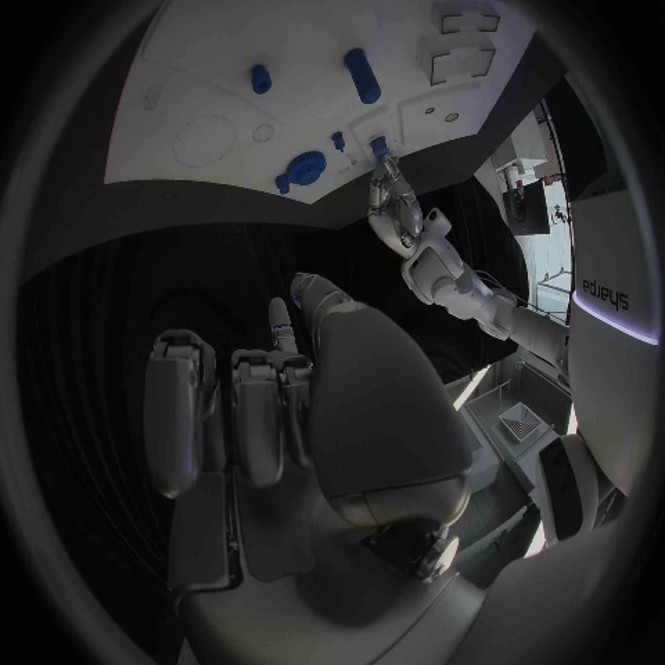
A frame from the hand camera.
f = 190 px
Please tell me whether the surface at x=270, y=144 or the surface at x=460, y=205 is farther from the camera.
a: the surface at x=270, y=144
b: the surface at x=460, y=205
Answer:
b
What distance is the surface at x=270, y=140 from the camera at?
a: 34.0 cm
b: 16.3 cm
Answer:
b
Next: the surface at x=366, y=133 or the surface at x=179, y=179, which is closer to the camera?
a: the surface at x=179, y=179
b: the surface at x=366, y=133
Answer:
a
How far is the surface at x=480, y=394 from where the picture was taken?
a: 209.4 cm
b: 137.9 cm
c: 90.8 cm
Answer:
a
I'd like the distance from the camera to the surface at x=474, y=237.
a: 77.1 cm
b: 108.8 cm
c: 54.7 cm
Answer:
b
How far is the surface at x=474, y=237 located from the surface at x=270, y=144?
a: 305.7 cm
b: 607.9 cm
c: 1208.6 cm
d: 153.8 cm
Answer:
d
How much is the distance from the surface at x=270, y=140 to the surface at x=366, y=133?
a: 27.2 cm
b: 6.0 cm
c: 12.8 cm
Answer:
c
